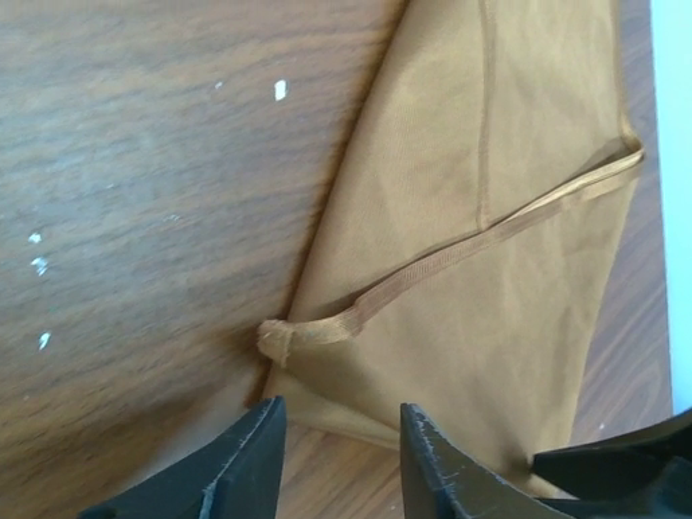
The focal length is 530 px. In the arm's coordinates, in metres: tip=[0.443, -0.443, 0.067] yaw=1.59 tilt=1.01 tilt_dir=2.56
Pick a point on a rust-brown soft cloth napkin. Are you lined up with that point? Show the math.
Rust-brown soft cloth napkin: at (497, 309)
Where the gripper would land, going straight down: (255, 390)
Gap right in the image ≈ 0.147 m
Gap up in the image ≈ 0.024 m
Image right, in the arm's axes = (cos(yaw), sin(yaw)) = (cos(1.59), sin(1.59)) = (-0.019, 1.000)
Image up, in the arm's axes = (-sin(yaw), cos(yaw)) = (-1.000, -0.019)
Move = gap right × image right + gap up × image up = 0.147 × (-0.019, 1.000) + 0.024 × (-1.000, -0.019) = (-0.027, 0.147) m
Goal = tip + move = (0.443, -0.443) + (-0.027, 0.147) = (0.416, -0.296) m
Length of the move = √((-0.027)² + 0.147²) = 0.149 m
Lined up (within 0.02 m)? 0.149 ≥ 0.02, so no
